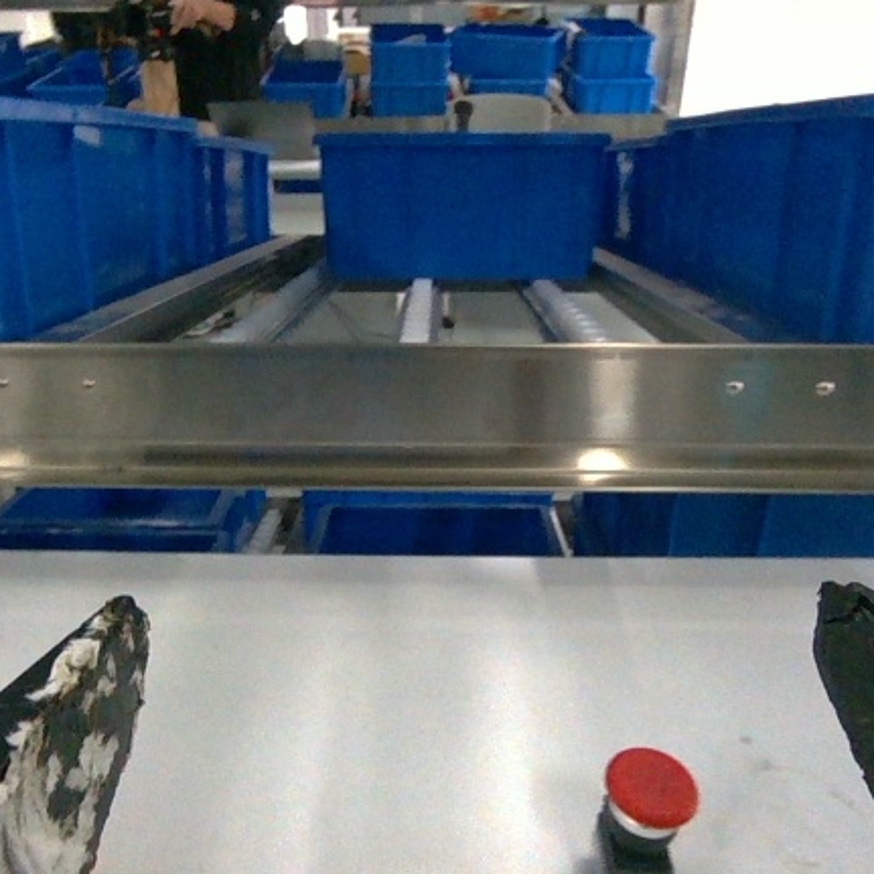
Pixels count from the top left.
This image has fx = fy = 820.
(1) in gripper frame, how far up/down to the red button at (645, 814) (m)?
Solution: down: 0.228 metres
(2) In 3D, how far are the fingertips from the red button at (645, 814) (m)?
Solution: 0.275 metres
